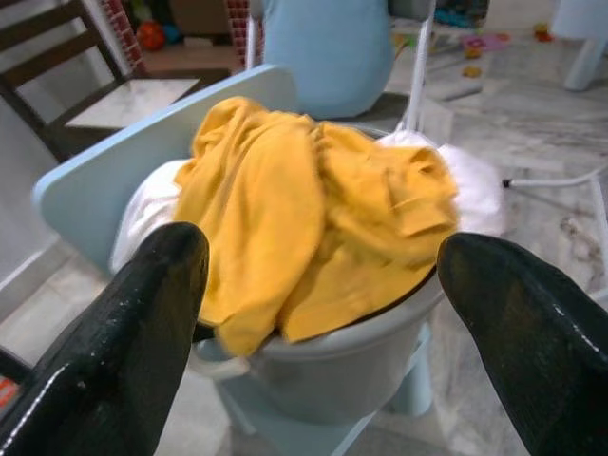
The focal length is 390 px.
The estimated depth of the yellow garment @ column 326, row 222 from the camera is 301 millimeters.
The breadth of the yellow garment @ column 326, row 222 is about 217 millimeters.
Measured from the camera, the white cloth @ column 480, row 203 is 360 millimeters away.
